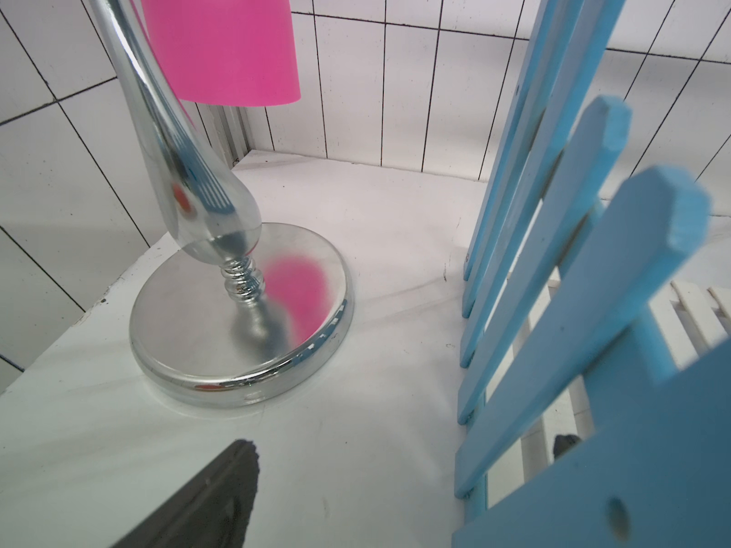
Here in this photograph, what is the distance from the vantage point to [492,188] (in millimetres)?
199

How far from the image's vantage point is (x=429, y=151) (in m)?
0.376

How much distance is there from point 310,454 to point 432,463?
0.220ft

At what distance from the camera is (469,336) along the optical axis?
19.6 cm

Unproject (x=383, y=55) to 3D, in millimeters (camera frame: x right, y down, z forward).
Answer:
(20, -222, 331)

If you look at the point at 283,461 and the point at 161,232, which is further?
the point at 161,232

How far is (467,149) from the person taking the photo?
362 millimetres

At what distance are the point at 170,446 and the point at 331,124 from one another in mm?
341

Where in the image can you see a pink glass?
[225, 48]

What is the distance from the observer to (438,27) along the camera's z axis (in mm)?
308

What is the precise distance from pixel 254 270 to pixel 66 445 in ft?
0.417

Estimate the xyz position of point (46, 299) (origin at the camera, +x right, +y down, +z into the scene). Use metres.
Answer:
(-0.247, 0.019, 0.259)

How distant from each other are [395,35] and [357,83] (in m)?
0.060

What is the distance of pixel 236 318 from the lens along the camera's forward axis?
0.210 metres

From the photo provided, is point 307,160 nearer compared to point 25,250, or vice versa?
point 25,250

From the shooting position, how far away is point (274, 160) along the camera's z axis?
39.7 centimetres

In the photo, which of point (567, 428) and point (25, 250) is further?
point (25, 250)

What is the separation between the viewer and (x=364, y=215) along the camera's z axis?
319 mm
